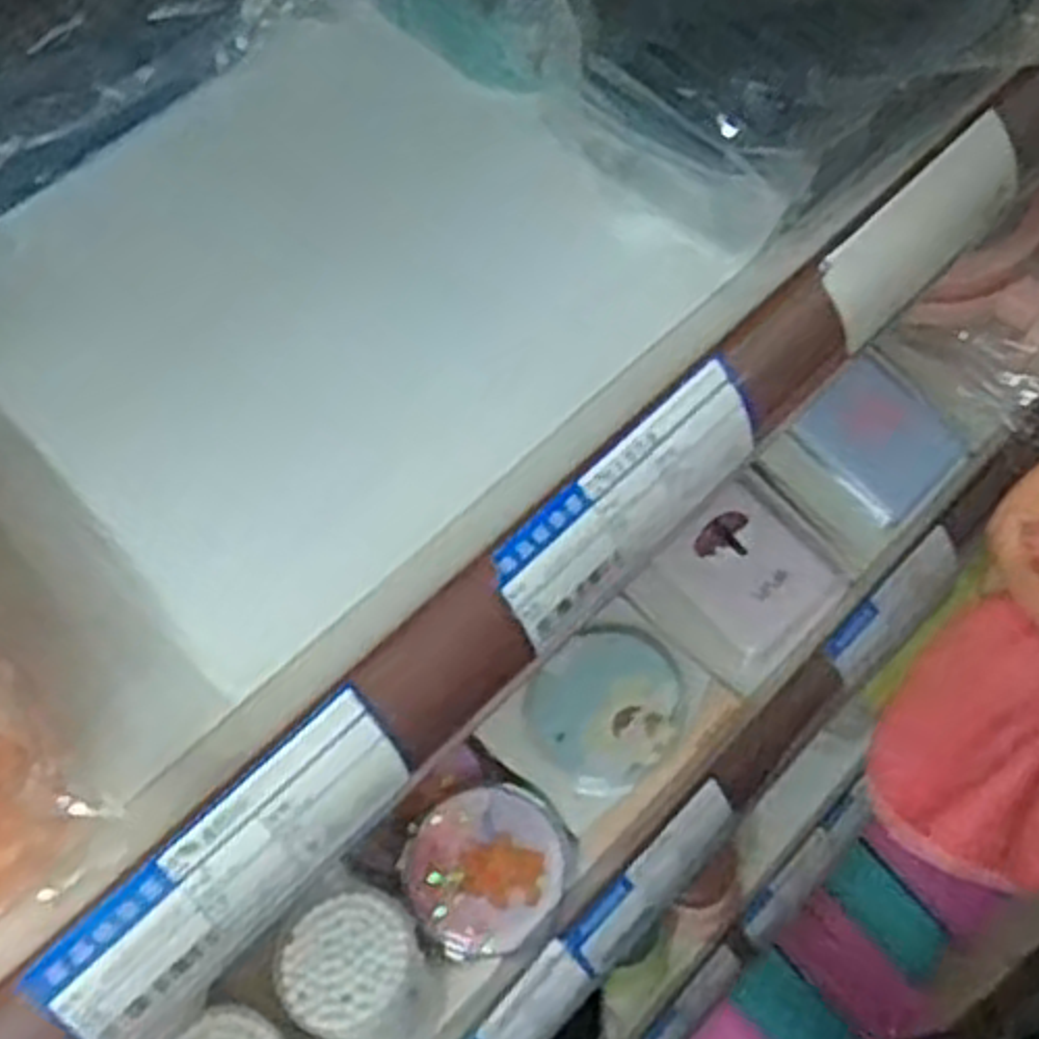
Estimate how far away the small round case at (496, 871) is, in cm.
57.6
